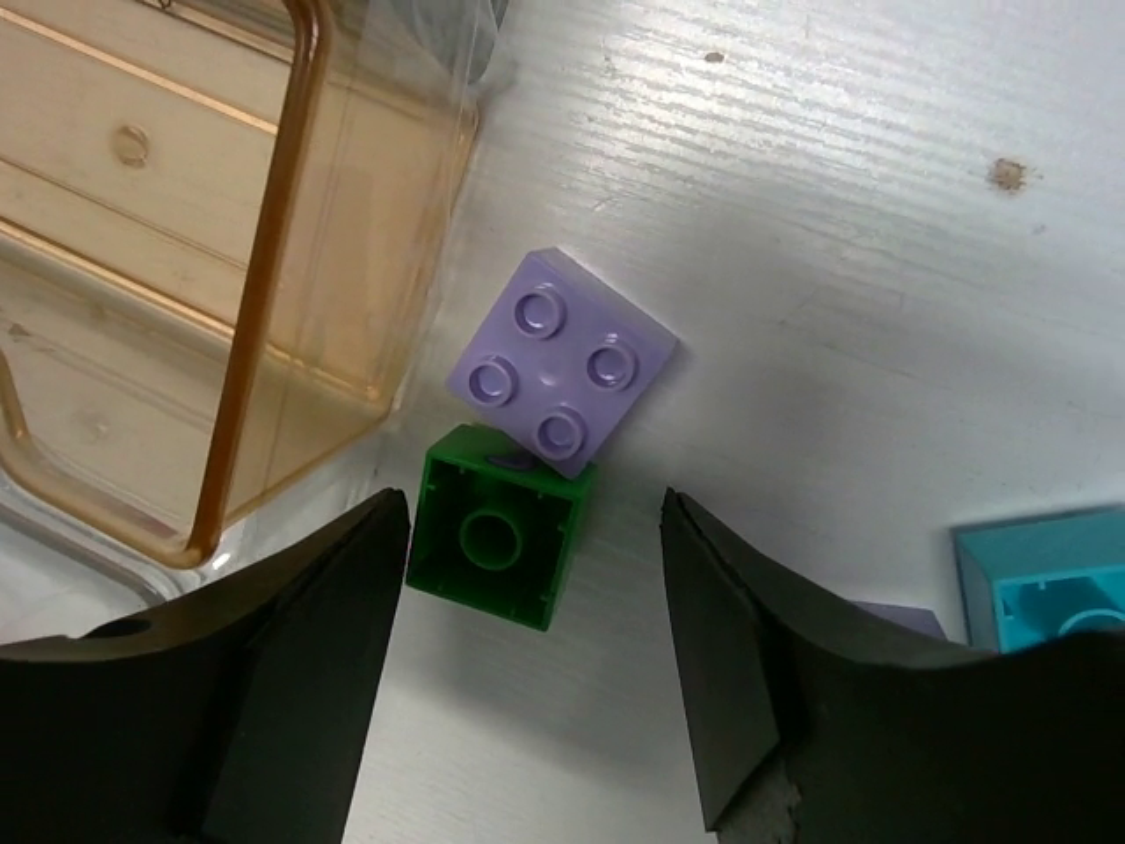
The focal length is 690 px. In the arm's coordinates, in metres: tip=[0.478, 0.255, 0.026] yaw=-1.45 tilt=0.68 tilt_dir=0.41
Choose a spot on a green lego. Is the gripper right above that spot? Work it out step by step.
Green lego: at (498, 519)
Where the gripper would land: (533, 508)
Error right in the picture: about -0.005 m
Error up in the picture: about 0.002 m
Picture right, in the arm's axes = (cos(yaw), sin(yaw)) = (cos(-1.45), sin(-1.45)) = (0.121, -0.993)
Picture up, in the arm's axes = (-sin(yaw), cos(yaw)) = (0.993, 0.121)
Move = error right * picture right + error up * picture up = -0.005 * (0.121, -0.993) + 0.002 * (0.993, 0.121) = (0.001, 0.005) m
New position = tip + move = (0.478, 0.255) + (0.001, 0.005) = (0.479, 0.260) m
Length of the move = sqrt(0.001^2 + 0.005^2) = 0.005 m
Lined up (within 0.02 m)? 0.005 < 0.02, so yes
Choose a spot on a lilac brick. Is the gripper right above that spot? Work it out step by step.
Lilac brick: at (565, 352)
Where the gripper would land: (533, 508)
Error right in the picture: about 0.009 m
Error up in the picture: about 0.035 m
Picture right, in the arm's axes = (cos(yaw), sin(yaw)) = (cos(-1.45), sin(-1.45)) = (0.121, -0.993)
Picture up, in the arm's axes = (-sin(yaw), cos(yaw)) = (0.993, 0.121)
Move = error right * picture right + error up * picture up = 0.009 * (0.121, -0.993) + 0.035 * (0.993, 0.121) = (0.036, -0.005) m
New position = tip + move = (0.478, 0.255) + (0.036, -0.005) = (0.514, 0.250) m
Length of the move = sqrt(0.036^2 + (-0.005)^2) = 0.036 m
Lined up (within 0.02 m)? 0.036 >= 0.02, so no
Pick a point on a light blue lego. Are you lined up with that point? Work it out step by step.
Light blue lego: at (1045, 579)
Where the gripper would land: (533, 508)
Error right in the picture: about 0.094 m
Error up in the picture: about 0.001 m
Picture right, in the arm's axes = (cos(yaw), sin(yaw)) = (cos(-1.45), sin(-1.45)) = (0.121, -0.993)
Picture up, in the arm's axes = (-sin(yaw), cos(yaw)) = (0.993, 0.121)
Move = error right * picture right + error up * picture up = 0.094 * (0.121, -0.993) + 0.001 * (0.993, 0.121) = (0.012, -0.093) m
New position = tip + move = (0.478, 0.255) + (0.012, -0.093) = (0.490, 0.162) m
Length of the move = sqrt(0.012^2 + (-0.093)^2) = 0.094 m
Lined up (within 0.02 m)? 0.094 >= 0.02, so no
